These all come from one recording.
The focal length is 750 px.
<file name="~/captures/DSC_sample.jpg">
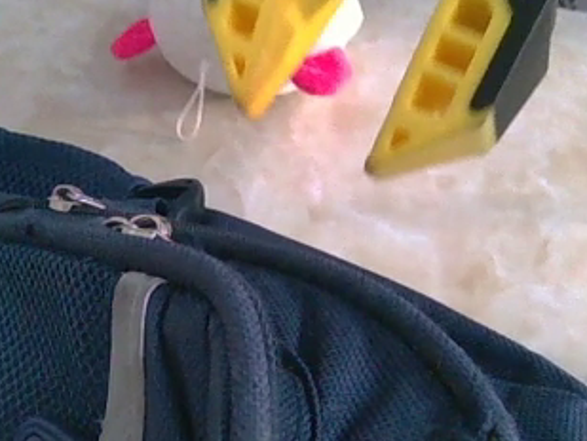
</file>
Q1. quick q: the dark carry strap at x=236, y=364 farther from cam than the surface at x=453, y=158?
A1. No

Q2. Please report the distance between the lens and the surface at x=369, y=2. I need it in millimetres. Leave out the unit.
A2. 538

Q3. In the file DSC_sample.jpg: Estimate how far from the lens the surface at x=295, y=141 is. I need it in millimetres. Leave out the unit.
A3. 431

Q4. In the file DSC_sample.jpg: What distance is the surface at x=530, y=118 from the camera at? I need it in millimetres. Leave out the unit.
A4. 467

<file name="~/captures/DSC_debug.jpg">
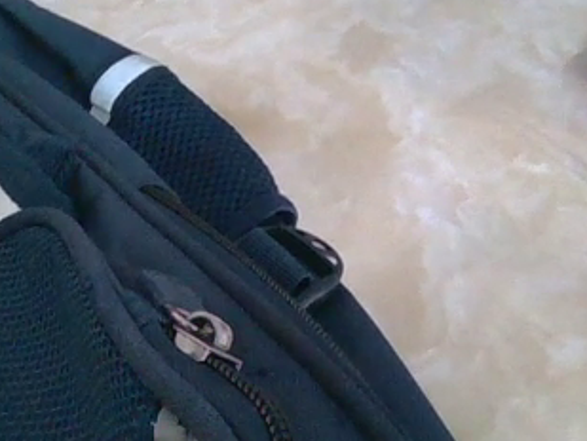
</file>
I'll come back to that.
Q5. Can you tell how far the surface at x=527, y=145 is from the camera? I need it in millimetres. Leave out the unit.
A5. 380

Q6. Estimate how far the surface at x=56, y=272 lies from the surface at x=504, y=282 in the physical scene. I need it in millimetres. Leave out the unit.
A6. 238

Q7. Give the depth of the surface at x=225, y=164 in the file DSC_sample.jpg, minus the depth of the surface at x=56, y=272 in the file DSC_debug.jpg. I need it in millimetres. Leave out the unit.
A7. 268

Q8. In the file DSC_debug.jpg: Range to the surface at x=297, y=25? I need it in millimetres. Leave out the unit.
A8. 398

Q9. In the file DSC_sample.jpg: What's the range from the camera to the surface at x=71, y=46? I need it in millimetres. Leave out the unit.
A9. 473

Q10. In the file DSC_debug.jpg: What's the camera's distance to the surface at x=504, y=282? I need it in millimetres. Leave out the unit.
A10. 337

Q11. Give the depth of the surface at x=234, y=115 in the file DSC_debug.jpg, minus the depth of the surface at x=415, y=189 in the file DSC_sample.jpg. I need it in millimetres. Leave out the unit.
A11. -54

